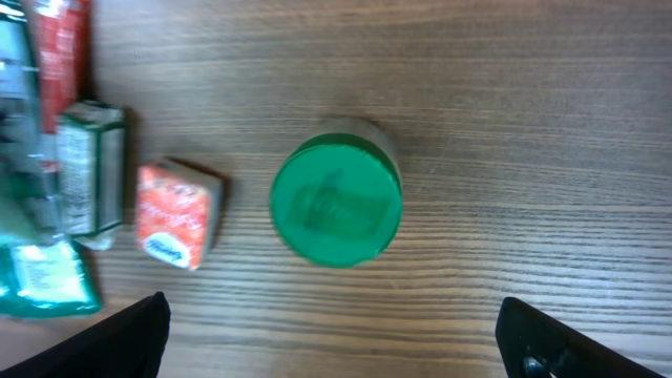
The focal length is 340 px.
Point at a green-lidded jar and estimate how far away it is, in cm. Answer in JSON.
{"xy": [337, 194], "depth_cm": 16.2}
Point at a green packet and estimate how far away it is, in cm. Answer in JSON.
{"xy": [47, 290], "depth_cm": 31.3}
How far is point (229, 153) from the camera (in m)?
0.25
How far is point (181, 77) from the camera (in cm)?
23.9
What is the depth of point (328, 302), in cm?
28.7
